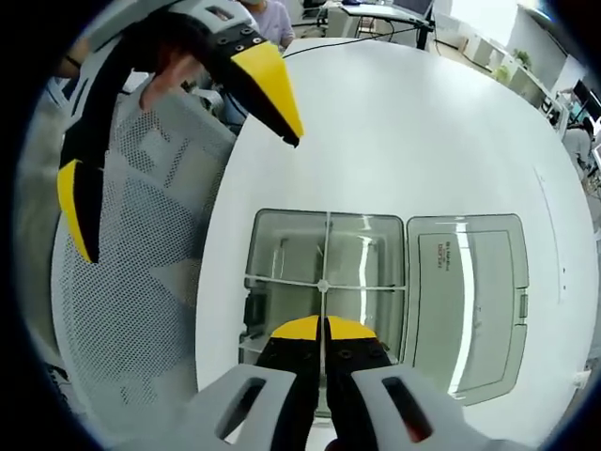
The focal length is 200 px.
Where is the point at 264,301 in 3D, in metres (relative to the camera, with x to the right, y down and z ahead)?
(-0.044, 0.062, 0.160)

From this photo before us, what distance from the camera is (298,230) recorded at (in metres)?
0.192

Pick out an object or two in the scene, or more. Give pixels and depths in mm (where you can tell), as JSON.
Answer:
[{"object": "grey mesh chair", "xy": [140, 310]}, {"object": "clear plastic box", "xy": [282, 246]}, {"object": "thin clear divider", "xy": [326, 255]}, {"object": "round white table", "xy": [405, 122], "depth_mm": 240}, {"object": "cross divider", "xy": [282, 280], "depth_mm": 179}]

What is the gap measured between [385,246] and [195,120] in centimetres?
27.3

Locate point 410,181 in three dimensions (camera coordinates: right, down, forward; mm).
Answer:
(111, -55, 206)

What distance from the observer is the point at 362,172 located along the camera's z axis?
21.4 centimetres

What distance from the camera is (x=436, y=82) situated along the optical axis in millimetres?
290

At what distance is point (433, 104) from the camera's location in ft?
0.843

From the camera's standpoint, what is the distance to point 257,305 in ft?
0.461

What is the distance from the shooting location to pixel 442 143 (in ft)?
0.737

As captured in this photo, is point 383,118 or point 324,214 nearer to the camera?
point 324,214

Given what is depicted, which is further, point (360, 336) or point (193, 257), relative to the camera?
point (193, 257)

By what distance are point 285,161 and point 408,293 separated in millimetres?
193

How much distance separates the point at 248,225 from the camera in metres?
0.203

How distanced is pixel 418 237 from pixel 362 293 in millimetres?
70

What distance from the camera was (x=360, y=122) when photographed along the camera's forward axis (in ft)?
0.796

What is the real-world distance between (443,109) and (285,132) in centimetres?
35.3

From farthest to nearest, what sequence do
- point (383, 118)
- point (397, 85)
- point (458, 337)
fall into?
point (397, 85) → point (383, 118) → point (458, 337)
